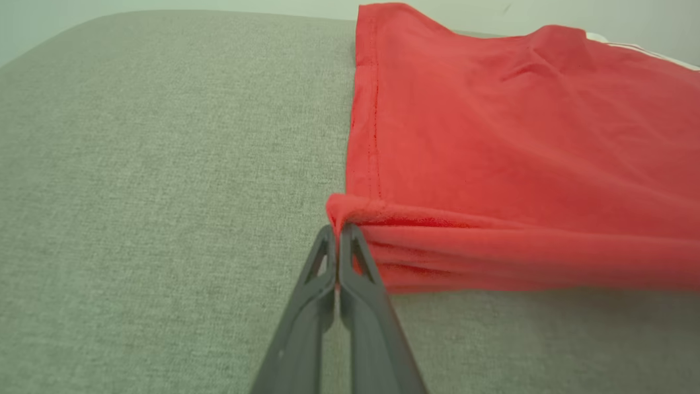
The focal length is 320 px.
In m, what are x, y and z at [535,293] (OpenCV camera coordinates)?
(0.085, 0.045, 0.146)

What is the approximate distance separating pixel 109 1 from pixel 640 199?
773mm

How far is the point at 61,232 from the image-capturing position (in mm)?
143

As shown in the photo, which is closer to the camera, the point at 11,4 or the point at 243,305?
the point at 243,305

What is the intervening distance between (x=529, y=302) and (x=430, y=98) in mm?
147

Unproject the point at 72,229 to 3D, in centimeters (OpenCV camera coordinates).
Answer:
(-13.5, 1.5, 14.4)

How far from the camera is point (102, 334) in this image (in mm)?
118

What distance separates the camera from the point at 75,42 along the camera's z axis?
292mm

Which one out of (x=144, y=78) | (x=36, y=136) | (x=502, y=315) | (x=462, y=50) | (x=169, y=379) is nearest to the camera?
(x=169, y=379)

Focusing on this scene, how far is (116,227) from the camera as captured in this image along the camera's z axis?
0.147 metres

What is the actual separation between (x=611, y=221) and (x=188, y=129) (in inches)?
9.58

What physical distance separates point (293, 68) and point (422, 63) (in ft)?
0.326

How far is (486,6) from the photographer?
1.863 ft

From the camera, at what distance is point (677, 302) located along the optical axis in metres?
0.149

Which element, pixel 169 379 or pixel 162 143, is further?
pixel 162 143

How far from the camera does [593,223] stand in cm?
16.7

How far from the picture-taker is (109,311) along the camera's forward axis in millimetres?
124
